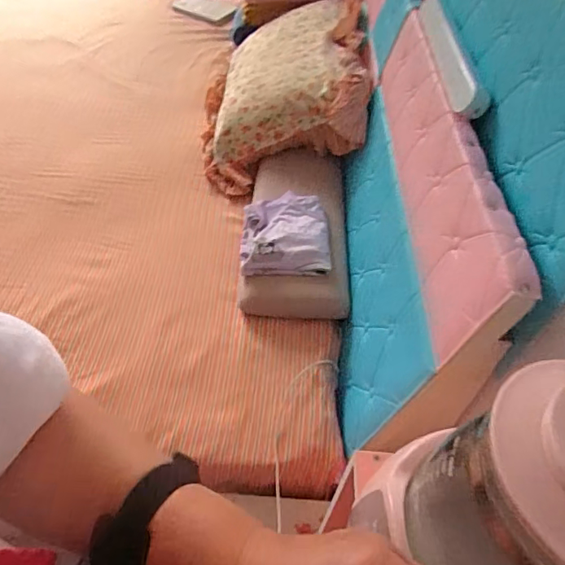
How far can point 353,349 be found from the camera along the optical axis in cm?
84.1

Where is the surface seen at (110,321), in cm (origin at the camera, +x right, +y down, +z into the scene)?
(-32.1, 7.0, 92.5)

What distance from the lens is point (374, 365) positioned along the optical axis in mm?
751

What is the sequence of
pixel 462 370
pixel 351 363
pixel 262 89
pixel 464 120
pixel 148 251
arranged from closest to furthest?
pixel 462 370, pixel 464 120, pixel 351 363, pixel 148 251, pixel 262 89

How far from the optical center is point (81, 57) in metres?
1.612

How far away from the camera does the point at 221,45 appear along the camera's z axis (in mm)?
1768

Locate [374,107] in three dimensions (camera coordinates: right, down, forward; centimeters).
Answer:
(19.0, -36.3, 98.7)

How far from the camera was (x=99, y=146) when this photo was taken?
4.340ft

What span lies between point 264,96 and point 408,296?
707 millimetres

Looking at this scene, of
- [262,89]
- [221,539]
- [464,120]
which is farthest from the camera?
[262,89]

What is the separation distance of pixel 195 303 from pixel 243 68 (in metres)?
0.777

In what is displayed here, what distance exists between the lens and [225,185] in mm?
1165

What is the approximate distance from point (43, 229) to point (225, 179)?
0.426 m

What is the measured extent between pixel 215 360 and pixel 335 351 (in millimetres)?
213

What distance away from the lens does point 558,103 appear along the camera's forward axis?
47.0 cm

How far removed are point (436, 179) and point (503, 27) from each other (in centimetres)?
20.5

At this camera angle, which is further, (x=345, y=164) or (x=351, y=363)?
(x=345, y=164)

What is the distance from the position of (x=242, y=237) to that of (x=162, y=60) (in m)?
0.969

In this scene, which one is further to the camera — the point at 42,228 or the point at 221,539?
the point at 42,228

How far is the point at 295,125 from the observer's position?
1.076 meters

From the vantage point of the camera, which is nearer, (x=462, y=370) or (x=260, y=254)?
(x=462, y=370)

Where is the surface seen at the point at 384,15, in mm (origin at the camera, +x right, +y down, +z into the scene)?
(235, -611, 1071)

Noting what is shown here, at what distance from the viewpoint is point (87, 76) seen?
1.584 metres
